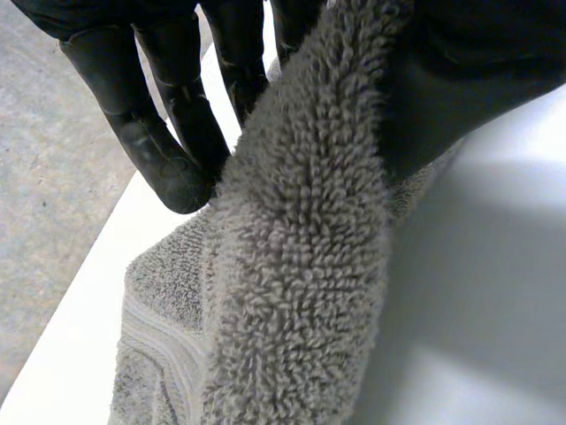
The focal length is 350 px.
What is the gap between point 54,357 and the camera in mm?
516

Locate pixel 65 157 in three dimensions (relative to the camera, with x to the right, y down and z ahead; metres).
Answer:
(-0.373, -0.100, 0.589)

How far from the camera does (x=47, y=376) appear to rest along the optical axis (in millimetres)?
504

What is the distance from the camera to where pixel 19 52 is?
539 mm

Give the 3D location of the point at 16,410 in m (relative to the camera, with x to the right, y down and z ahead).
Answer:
(-0.402, 0.293, 0.519)

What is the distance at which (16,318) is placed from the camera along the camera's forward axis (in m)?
0.575

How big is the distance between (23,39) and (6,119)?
12.8 centimetres

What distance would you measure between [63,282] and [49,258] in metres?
0.049

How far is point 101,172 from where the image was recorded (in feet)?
2.040

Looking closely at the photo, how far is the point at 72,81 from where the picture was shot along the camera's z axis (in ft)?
1.907

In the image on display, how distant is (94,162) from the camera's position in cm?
61.4

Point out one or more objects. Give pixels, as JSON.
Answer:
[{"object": "towel", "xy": [302, 266]}]

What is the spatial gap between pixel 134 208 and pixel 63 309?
0.702 ft

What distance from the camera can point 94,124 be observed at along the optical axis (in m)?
0.607

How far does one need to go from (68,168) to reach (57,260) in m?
0.161
